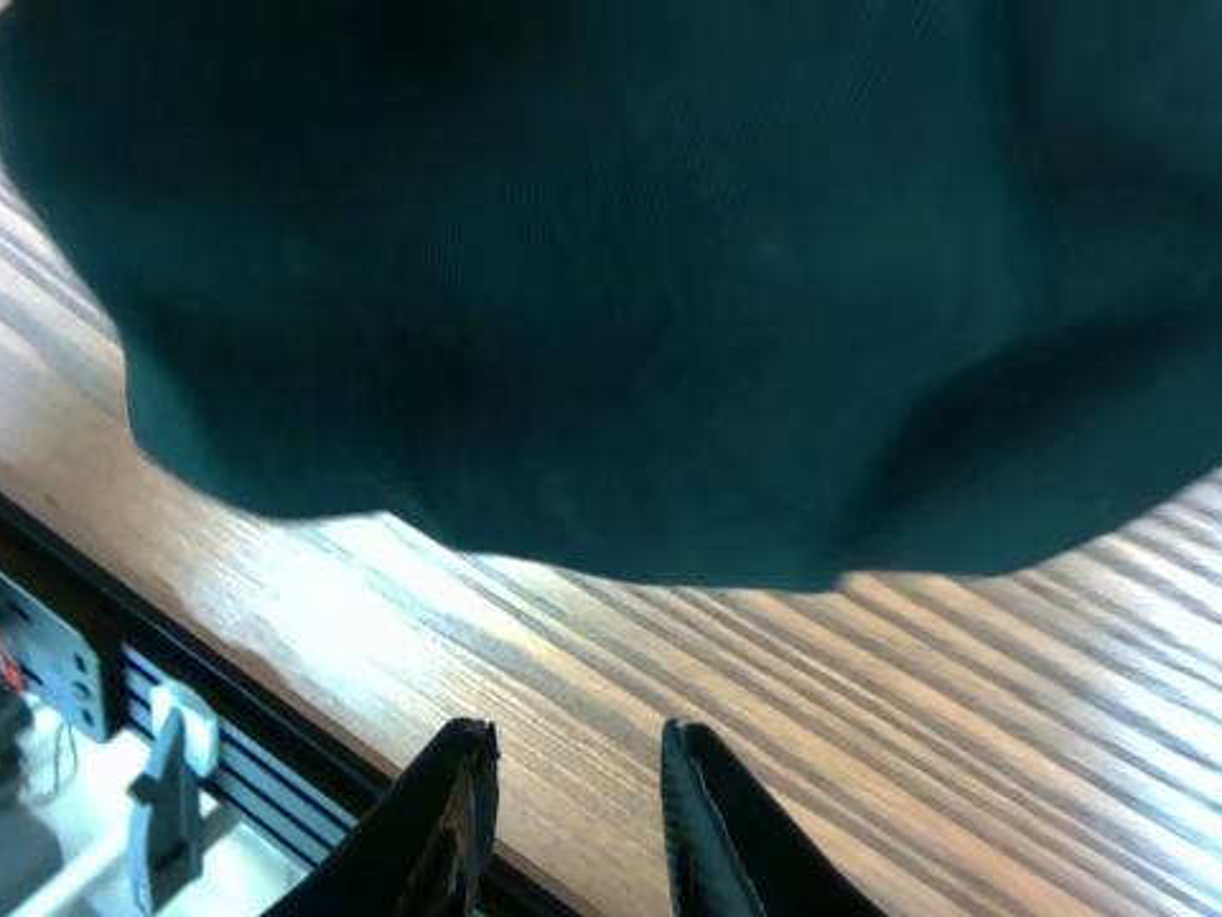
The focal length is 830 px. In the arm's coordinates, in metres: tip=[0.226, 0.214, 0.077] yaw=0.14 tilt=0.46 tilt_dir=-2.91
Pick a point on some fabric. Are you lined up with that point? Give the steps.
Fabric: at (719, 291)
Where the gripper would land: (782, 444)
Offset right in the image ≈ -0.016 m
Offset up in the image ≈ 0.030 m
Image right, in the arm's axes = (cos(yaw), sin(yaw)) = (cos(0.14), sin(0.14)) = (0.990, 0.140)
Image up, in the arm's axes = (-sin(yaw), cos(yaw)) = (-0.140, 0.990)
Move = offset right × image right + offset up × image up = -0.016 × (0.990, 0.140) + 0.030 × (-0.140, 0.990) = (-0.020, 0.027) m
Goal = tip + move = (0.226, 0.214) + (-0.020, 0.027) = (0.206, 0.241) m
Length of the move = √((-0.020)² + 0.027²) = 0.034 m
Lined up (within 0.02 m)? 0.034 ≥ 0.02, so no
